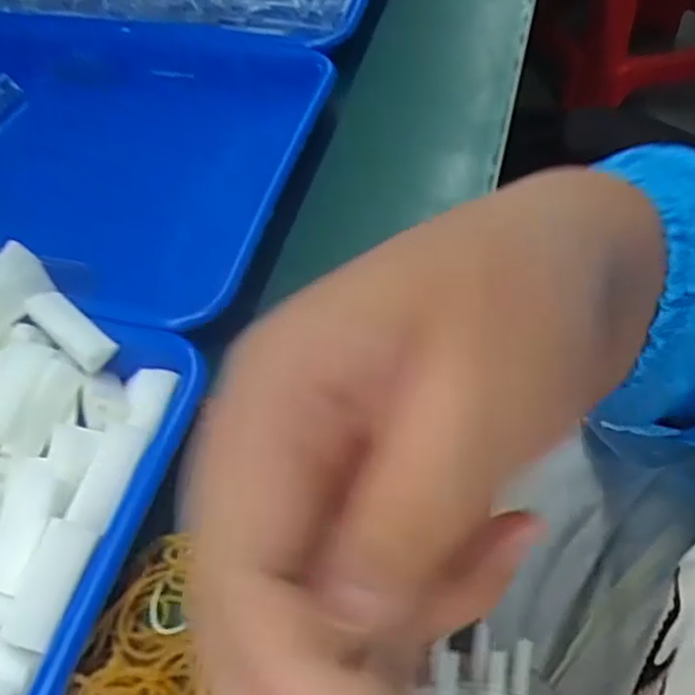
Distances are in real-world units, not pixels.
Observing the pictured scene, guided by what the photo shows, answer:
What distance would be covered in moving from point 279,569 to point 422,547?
0.03 m

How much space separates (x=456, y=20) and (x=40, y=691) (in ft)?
1.74

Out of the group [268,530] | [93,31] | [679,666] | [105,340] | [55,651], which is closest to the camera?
[268,530]

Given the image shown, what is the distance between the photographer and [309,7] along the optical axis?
1.758 feet

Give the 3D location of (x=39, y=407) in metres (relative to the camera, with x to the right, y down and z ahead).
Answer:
(-0.131, 0.025, 0.318)

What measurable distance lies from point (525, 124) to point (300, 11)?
42.5 centimetres

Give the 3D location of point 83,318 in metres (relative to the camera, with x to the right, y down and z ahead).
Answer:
(-0.125, -0.014, 0.350)

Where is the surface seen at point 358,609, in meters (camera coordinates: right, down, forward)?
(0.002, 0.052, 0.146)

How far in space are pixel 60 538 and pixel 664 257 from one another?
24.1cm

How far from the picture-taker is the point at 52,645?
0.27 meters

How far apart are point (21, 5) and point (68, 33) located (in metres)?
0.07

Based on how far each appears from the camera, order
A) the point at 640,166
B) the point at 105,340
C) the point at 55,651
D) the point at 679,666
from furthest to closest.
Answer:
the point at 105,340, the point at 55,651, the point at 640,166, the point at 679,666

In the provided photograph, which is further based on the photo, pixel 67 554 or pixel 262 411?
pixel 67 554

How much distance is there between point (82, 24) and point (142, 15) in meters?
0.04

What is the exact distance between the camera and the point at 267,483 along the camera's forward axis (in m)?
0.14

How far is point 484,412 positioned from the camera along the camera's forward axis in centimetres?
14.9

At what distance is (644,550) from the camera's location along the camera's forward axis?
0.870 feet

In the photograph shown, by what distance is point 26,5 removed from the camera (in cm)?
55.7

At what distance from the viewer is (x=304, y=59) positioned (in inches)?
19.17

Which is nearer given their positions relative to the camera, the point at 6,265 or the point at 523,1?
the point at 6,265

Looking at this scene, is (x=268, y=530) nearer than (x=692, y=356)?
Yes

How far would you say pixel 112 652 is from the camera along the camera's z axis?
0.937 feet

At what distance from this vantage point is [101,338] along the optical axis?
34.5 cm
